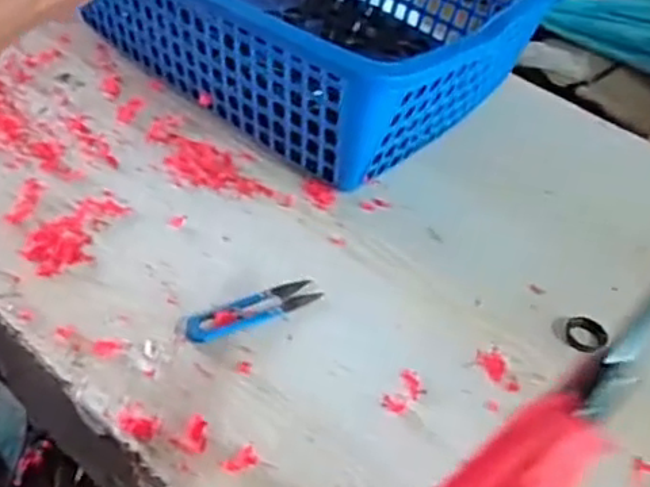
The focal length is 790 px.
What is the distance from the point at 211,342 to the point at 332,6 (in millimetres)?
484

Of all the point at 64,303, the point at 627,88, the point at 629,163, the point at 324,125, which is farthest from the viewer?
the point at 627,88

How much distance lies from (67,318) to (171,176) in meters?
0.179

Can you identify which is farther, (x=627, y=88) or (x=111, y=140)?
(x=627, y=88)

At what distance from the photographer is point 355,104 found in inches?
24.51

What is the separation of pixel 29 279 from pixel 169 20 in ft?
0.886

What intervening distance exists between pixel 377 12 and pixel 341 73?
331 millimetres

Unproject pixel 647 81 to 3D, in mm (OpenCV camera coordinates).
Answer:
(524, -268, 1379)

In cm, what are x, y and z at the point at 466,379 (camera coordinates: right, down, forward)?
(10.1, 9.9, 60.2)

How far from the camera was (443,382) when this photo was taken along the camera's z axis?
599 millimetres

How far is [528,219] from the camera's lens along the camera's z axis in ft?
2.431

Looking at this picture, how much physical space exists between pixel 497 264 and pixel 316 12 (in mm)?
380

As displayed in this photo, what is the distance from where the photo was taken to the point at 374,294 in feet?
2.135

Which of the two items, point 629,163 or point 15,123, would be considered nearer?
point 15,123

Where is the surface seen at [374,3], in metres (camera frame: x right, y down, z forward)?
(0.055, -0.277, 0.915)

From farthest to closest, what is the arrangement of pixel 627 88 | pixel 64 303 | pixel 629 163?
pixel 627 88 → pixel 629 163 → pixel 64 303

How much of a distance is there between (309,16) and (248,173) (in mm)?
269

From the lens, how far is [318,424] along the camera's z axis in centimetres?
55.8

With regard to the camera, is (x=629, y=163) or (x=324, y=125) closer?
(x=324, y=125)

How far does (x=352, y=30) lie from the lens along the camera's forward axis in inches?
34.73

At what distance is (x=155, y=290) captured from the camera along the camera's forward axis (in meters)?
0.617

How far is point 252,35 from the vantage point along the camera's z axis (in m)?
0.642

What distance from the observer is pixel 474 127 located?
0.831 meters
